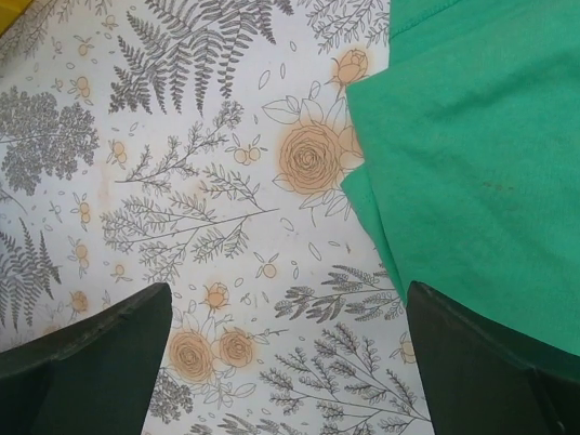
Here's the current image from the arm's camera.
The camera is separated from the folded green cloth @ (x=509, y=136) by 192 millimetres.
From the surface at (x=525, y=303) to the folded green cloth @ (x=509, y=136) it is 79 millimetres.
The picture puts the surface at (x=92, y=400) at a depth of 90 millimetres.
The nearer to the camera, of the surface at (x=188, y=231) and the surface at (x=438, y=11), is the surface at (x=438, y=11).
